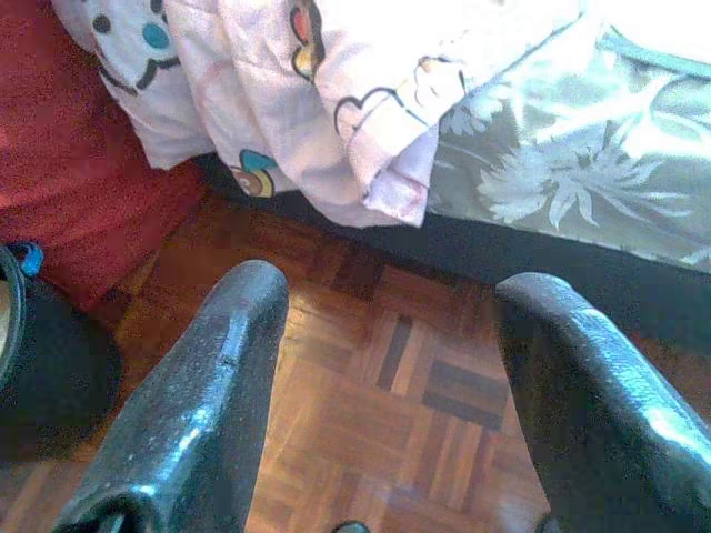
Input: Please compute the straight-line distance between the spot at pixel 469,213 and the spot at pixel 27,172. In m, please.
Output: 0.53 m
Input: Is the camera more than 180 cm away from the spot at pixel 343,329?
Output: Nope
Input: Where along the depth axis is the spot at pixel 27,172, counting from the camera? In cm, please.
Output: 52 cm or so.
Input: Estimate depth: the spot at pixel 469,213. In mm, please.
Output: 553 mm or so.
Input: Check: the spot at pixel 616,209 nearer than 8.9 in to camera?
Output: Nope
